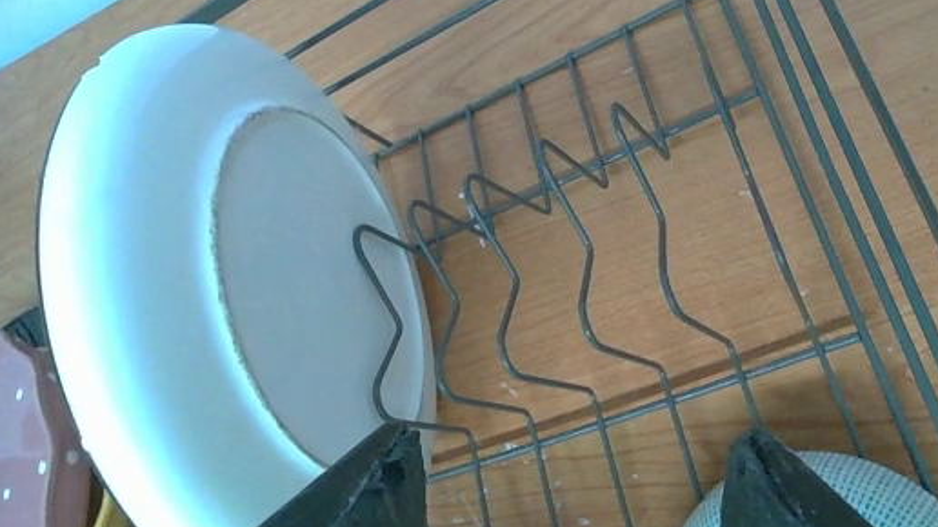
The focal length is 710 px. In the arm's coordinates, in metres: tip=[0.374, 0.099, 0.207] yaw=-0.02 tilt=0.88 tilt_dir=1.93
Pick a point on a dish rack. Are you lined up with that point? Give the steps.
Dish rack: at (678, 240)
Spot straight below the gripper: (797, 441)
Offset right in the picture ≈ -0.041 m
Offset up in the picture ≈ 0.083 m
Picture right, in the arm's axes = (cos(yaw), sin(yaw)) = (cos(-0.02), sin(-0.02)) = (1.000, -0.020)
Picture up, in the arm's axes = (-sin(yaw), cos(yaw)) = (0.020, 1.000)
Move = offset right * picture right + offset up * picture up = -0.041 * (1.000, -0.020) + 0.083 * (0.020, 1.000) = (-0.039, 0.084) m
New position = tip + move = (0.374, 0.099) + (-0.039, 0.084) = (0.335, 0.183) m
Distance to move = sqrt((-0.039)^2 + 0.084^2) = 0.093 m
Lined up (within 0.02 m)? 0.093 >= 0.02, so no
